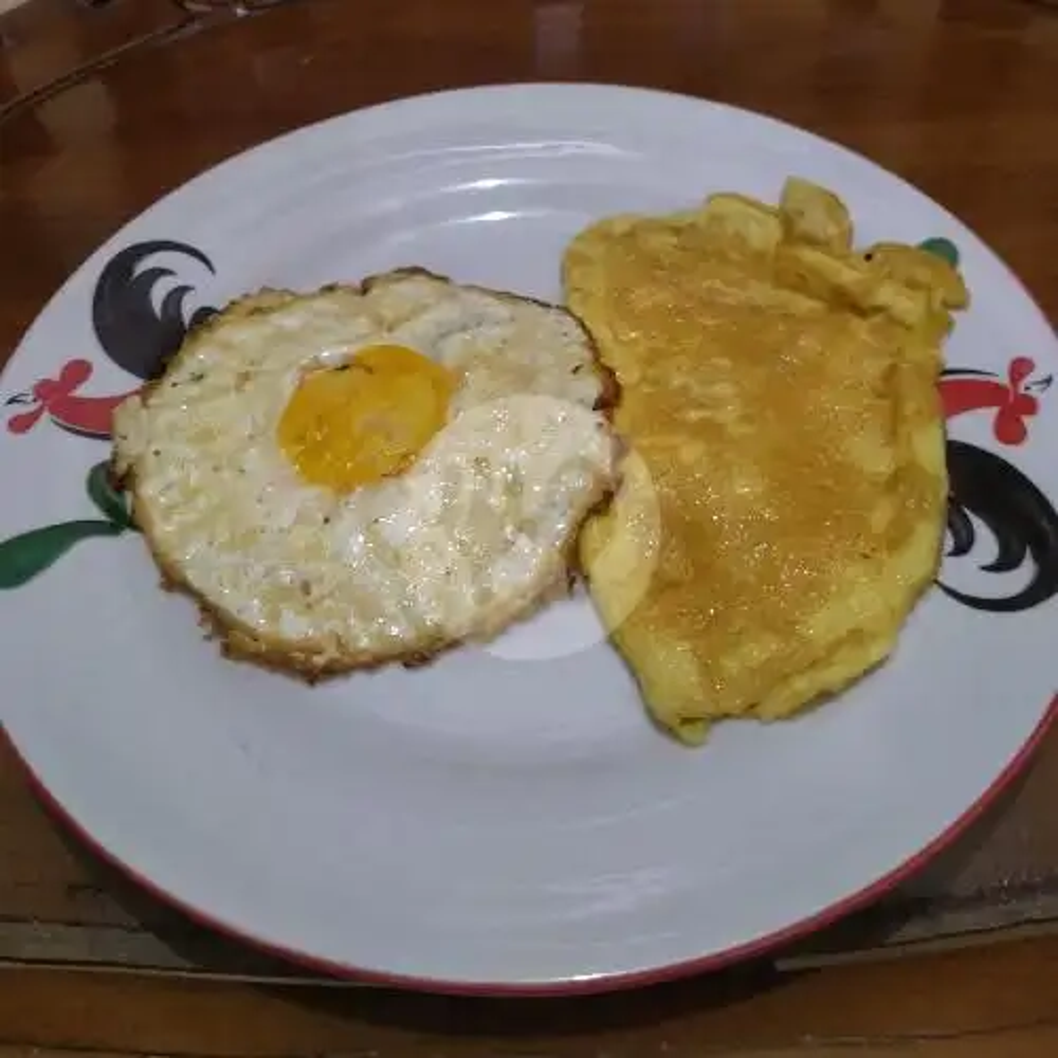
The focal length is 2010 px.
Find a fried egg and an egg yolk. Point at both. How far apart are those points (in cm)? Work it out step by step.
Fried egg: pixel (369, 468), depth ≈ 42.7 cm
Egg yolk: pixel (365, 417), depth ≈ 43.2 cm
Gap across the image ≈ 1.1 cm
Depth gap = 43.2 − 42.7 = 0.5 cm
Straight-line distance = √(gap across the image² + depth gap²) = √(1.1² + 0.5²) = 1.2 cm
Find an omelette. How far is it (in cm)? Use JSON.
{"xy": [762, 449], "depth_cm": 43.1}
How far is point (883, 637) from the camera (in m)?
0.408
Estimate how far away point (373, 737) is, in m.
0.408
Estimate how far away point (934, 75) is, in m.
0.536
